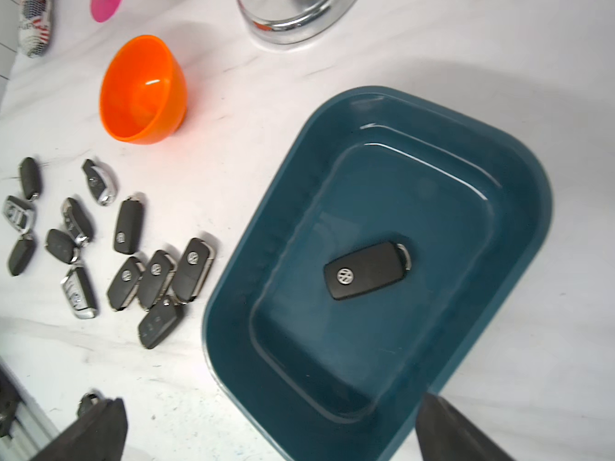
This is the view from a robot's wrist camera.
Is the spot at (377, 129) farther from the camera than the spot at (92, 444), or is it the other way around?
spot at (377, 129)
Say which is nearer to the lens: the spot at (17, 437) or the spot at (229, 288).
spot at (229, 288)
Which has more distance from the camera: the spot at (344, 75) or the spot at (573, 133)?
spot at (344, 75)
How far does the camera sit from the spot at (32, 439)? (Unit: millimetres) Leave out the unit.
392
How far is the spot at (32, 439) away from the spot at (229, 288)? (Unit: millimetres) Leave out the unit.
430
